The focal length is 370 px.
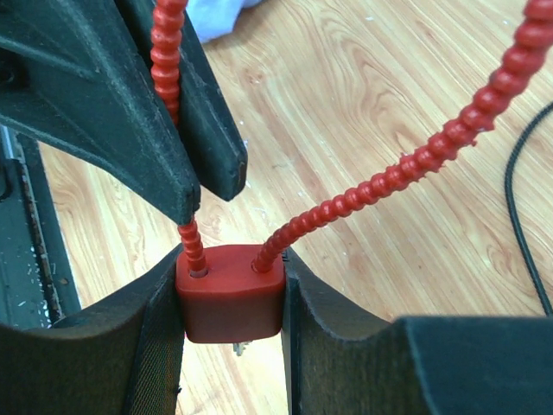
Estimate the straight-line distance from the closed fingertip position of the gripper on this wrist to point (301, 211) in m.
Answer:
0.206

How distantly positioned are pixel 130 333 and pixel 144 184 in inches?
1.27

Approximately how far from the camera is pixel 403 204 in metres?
0.332

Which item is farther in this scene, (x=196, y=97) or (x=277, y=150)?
(x=277, y=150)

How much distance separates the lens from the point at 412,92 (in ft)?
1.191

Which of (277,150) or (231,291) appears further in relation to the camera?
(277,150)

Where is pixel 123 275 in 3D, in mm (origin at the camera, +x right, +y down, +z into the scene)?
(-156, 69, 369)

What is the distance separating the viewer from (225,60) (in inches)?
16.71

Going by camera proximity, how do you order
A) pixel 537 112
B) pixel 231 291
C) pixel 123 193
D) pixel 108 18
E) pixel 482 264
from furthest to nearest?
pixel 123 193 → pixel 537 112 → pixel 482 264 → pixel 231 291 → pixel 108 18

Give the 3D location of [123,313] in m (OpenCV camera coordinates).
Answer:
(-0.033, 0.023, 0.078)

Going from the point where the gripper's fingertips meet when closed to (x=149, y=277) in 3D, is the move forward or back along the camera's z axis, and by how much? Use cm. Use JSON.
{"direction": "back", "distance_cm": 4.3}

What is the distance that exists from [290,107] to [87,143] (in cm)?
31.3

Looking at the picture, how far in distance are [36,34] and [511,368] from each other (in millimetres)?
106

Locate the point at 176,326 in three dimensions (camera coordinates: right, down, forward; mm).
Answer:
(-29, 35, 107)

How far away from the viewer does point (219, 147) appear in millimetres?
78

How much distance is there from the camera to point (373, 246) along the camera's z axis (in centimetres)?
32.7

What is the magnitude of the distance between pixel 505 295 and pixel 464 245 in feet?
0.150

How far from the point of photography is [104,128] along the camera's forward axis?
0.084 metres

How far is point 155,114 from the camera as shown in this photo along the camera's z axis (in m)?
0.072

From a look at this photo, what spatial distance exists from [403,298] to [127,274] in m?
0.261

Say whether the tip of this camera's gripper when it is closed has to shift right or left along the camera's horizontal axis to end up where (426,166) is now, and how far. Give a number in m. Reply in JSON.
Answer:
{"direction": "right", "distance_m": 0.045}

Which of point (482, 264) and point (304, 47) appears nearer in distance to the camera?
point (482, 264)

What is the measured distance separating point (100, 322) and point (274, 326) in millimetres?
62

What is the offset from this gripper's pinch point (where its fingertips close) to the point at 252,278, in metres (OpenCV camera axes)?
(0.009, 0.003, -0.037)

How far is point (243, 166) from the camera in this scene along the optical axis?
8.0 centimetres

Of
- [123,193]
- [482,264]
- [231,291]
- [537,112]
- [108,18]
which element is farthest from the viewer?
[123,193]

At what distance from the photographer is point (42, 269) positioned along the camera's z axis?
398 mm
